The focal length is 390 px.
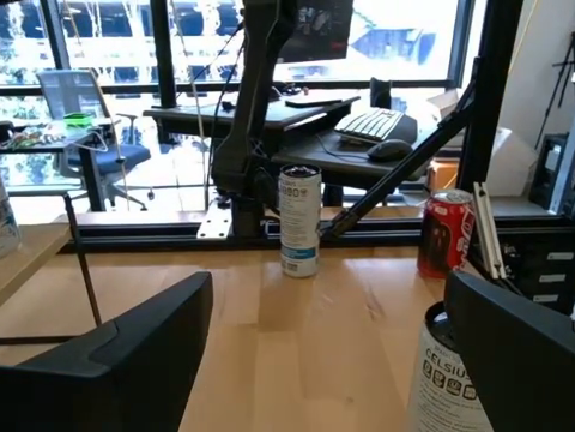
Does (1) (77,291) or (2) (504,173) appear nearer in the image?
(1) (77,291)

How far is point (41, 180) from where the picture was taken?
3.202 metres

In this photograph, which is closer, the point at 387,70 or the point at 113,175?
the point at 113,175

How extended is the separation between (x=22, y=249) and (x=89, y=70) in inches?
123.86

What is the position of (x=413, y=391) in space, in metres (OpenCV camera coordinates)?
(0.084, 0.117, 0.255)

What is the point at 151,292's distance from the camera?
53.7 cm

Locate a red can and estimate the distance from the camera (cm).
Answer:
(446,234), 52.2 cm

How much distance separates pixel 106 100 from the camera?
303.1 cm

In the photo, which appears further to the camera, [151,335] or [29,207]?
[29,207]

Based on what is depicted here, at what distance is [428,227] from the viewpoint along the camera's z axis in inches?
21.23

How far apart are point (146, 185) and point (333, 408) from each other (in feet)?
10.965

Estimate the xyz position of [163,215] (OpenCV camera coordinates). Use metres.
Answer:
(-0.240, -0.001, 0.751)

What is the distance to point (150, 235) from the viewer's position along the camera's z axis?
66.4 centimetres

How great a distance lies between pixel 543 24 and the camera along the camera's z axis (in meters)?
2.978

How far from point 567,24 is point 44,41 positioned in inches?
160.91

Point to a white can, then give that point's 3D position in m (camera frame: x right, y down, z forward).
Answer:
[298,221], at (0.015, 0.007, 0.531)

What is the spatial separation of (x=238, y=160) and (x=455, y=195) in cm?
31.8

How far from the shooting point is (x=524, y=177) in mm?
3190

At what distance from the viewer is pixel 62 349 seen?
63 mm
